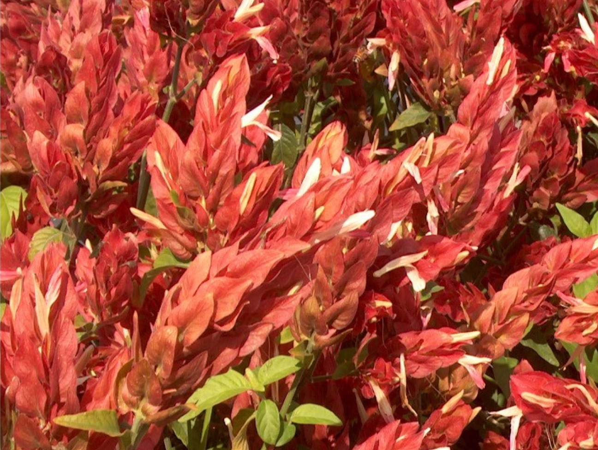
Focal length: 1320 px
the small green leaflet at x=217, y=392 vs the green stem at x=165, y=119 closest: the small green leaflet
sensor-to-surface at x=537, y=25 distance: 778 millimeters
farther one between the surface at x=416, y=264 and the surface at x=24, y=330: the surface at x=416, y=264
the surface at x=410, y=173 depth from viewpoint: 449 millimeters
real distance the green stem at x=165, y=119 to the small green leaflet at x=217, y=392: 193 millimeters
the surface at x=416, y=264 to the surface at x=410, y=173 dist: 39 millimeters
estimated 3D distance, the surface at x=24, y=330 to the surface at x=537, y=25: 464 millimeters
